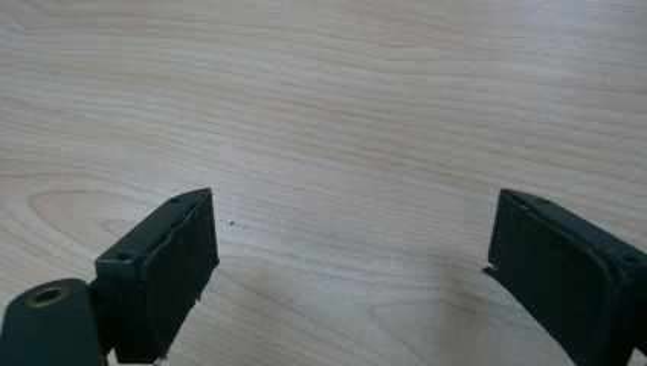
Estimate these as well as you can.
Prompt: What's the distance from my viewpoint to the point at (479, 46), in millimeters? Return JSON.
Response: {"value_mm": 163}

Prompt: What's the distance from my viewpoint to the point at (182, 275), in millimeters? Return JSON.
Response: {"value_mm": 75}

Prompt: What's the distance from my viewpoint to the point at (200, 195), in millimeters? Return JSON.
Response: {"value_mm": 86}

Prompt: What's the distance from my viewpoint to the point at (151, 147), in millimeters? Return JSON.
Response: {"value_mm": 147}

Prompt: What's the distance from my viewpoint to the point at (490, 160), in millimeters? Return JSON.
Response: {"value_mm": 132}

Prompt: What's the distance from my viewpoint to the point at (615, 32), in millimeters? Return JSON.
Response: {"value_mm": 162}

